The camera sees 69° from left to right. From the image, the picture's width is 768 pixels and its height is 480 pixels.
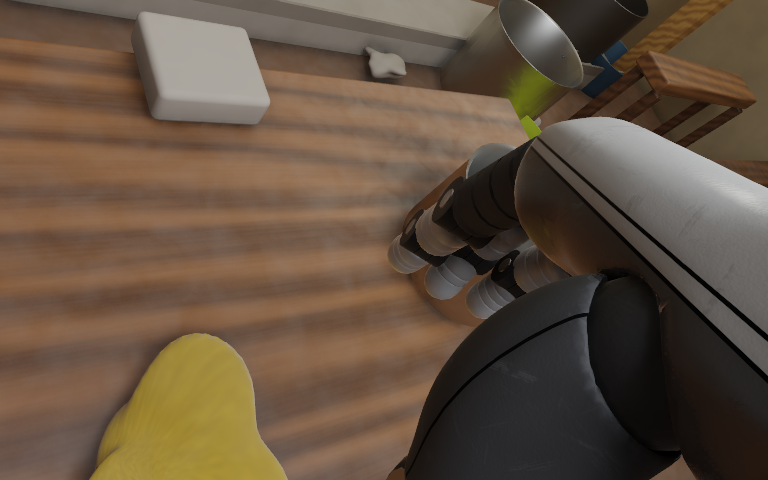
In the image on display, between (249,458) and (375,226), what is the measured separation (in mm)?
310

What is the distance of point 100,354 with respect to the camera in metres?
0.442

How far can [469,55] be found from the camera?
188.4 centimetres

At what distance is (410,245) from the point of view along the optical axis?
25.7 centimetres

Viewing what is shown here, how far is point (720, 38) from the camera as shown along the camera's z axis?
108.57 inches

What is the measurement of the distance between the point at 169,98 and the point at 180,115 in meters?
0.030

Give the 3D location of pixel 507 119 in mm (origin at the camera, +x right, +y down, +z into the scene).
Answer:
(209, -204, 952)

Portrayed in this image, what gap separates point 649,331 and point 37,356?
0.450 m

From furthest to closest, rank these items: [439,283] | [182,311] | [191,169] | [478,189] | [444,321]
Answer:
[444,321]
[191,169]
[182,311]
[439,283]
[478,189]

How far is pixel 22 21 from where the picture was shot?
1220mm

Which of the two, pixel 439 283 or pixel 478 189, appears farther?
pixel 439 283

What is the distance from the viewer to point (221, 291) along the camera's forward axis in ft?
1.715

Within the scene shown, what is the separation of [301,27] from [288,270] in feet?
4.016

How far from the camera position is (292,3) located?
1516mm

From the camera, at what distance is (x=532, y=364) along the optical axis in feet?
0.333

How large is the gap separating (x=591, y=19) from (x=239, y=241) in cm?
221.8

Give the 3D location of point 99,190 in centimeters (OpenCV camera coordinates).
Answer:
(-25.5, -4.4, 50.4)

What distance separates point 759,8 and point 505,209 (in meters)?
3.159

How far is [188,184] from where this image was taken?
1.825 feet

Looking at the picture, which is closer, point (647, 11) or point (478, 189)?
point (478, 189)

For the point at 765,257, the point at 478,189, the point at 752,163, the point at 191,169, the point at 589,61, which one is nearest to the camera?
the point at 765,257

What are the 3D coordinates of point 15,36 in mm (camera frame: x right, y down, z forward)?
(-784, -433, 1195)

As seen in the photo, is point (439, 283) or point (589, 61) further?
point (589, 61)
